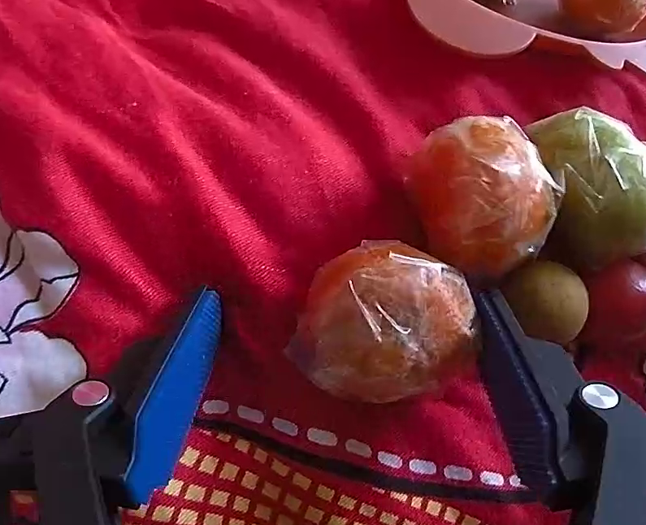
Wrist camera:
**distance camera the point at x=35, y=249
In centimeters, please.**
approx. 11.3 cm

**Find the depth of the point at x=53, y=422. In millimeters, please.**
approx. 70 mm

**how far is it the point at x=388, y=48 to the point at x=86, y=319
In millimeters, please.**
approx. 125 mm

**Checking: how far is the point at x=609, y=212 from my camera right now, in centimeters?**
approx. 11.8 cm

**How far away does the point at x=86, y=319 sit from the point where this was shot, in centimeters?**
approx. 11.1 cm

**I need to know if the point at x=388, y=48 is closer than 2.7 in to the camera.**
no

